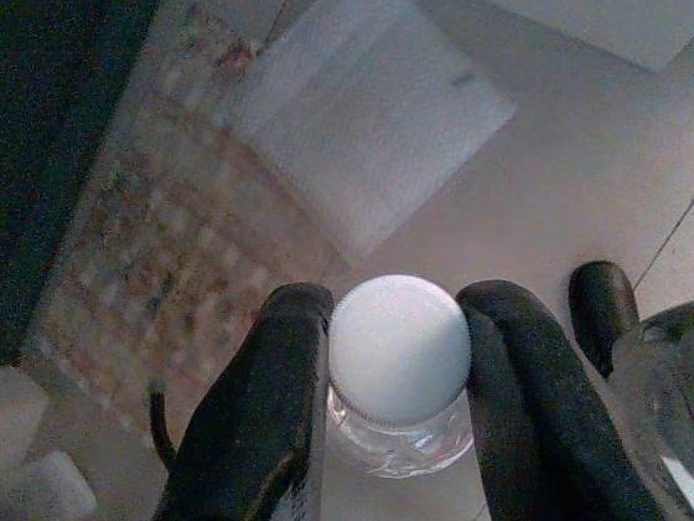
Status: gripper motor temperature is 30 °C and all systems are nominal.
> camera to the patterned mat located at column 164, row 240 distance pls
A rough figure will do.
78cm
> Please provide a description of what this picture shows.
Dark gripper fingers are positioned on either side of a clear container with a white lid, above a pale floor on which a patterned mat and a flat whitish item lie.
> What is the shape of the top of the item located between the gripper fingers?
Round
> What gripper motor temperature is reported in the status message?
30 °C
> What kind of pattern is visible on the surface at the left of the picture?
It has a mottled pattern of reddish-brown and pale patches.
